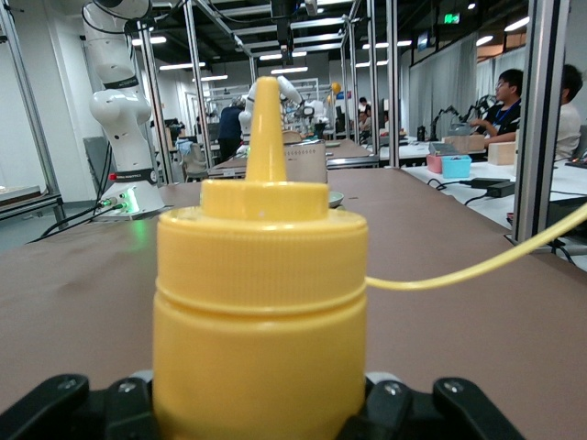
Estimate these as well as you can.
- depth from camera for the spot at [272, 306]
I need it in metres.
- 0.076 m
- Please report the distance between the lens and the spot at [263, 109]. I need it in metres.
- 0.098 m
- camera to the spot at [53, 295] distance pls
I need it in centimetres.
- 60.0 cm
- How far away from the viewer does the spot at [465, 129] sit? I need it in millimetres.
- 1683 mm
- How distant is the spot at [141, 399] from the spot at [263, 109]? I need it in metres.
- 0.088 m
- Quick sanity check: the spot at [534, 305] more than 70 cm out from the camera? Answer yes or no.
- no
